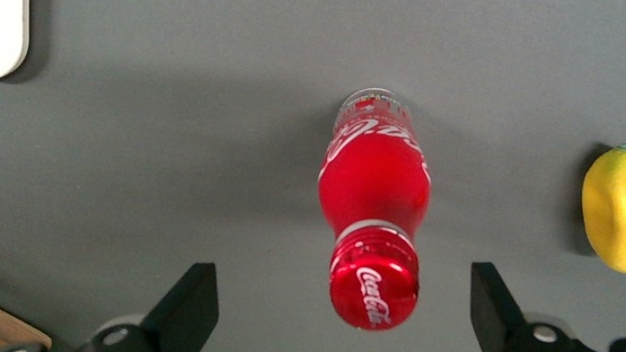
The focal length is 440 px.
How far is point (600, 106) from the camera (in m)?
0.29
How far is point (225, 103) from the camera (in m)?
0.30
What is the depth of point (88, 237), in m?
0.33
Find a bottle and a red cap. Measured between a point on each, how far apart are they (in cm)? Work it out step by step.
Bottle: at (375, 181), depth ≈ 15.8 cm
Red cap: at (375, 262), depth ≈ 11.6 cm
Difference across the image ≈ 1.6 cm
Depth difference = 15.8 − 11.6 = 4.2 cm
Total distance = √(difference across the image² + depth difference²) = √(1.6² + 4.2²) = 4.5 cm
